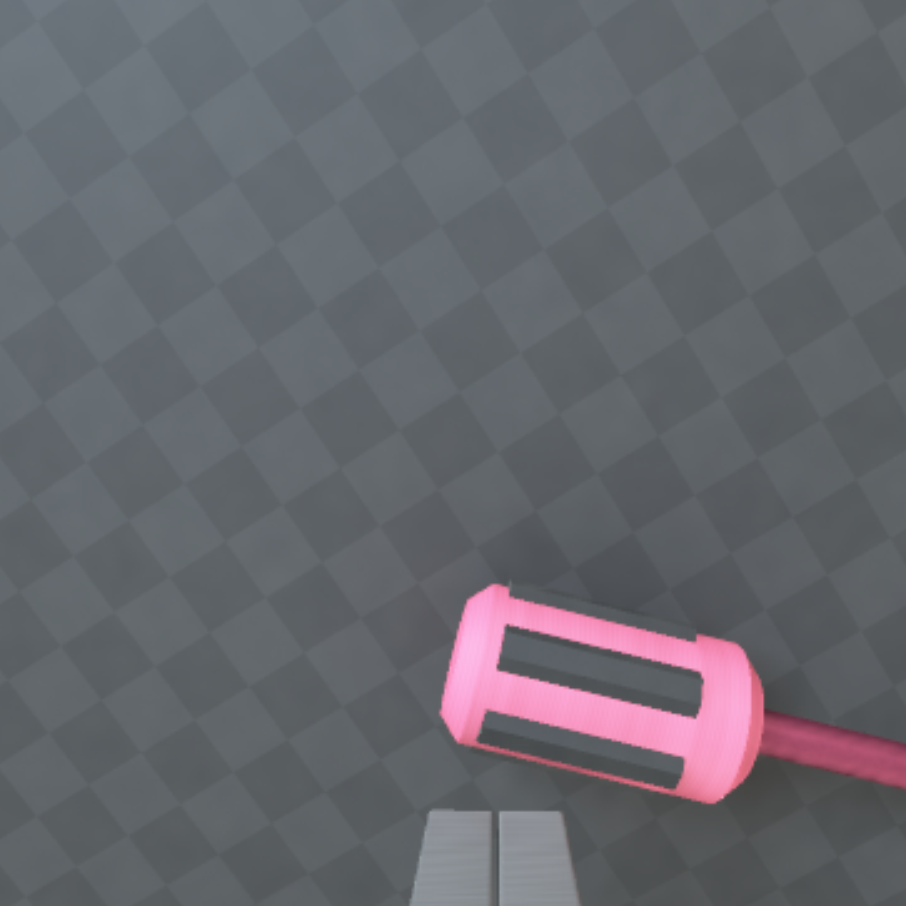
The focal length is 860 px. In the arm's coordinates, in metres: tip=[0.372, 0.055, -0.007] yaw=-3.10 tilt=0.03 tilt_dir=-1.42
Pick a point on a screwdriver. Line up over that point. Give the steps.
Screwdriver: at (677, 712)
Where the gripper would land: (496, 725)
Gap right in the image ≈ 0.023 m
Gap up in the image ≈ 0.013 m
Image right, in the arm's axes = (cos(yaw), sin(yaw)) = (cos(-3.10), sin(-3.10)) = (-0.999, -0.042)
Image up, in the arm's axes = (-sin(yaw), cos(yaw)) = (0.042, -0.999)
Move = gap right × image right + gap up × image up = 0.023 × (-0.999, -0.042) + 0.013 × (0.042, -0.999) = (-0.022, -0.014) m
New position = tip + move = (0.372, 0.055) + (-0.022, -0.014) = (0.350, 0.041) m
Distance to move = √((-0.022)² + (-0.014)²) = 0.026 m
Already lined up (within 0.02 m)? 0.026 ≥ 0.02, so no
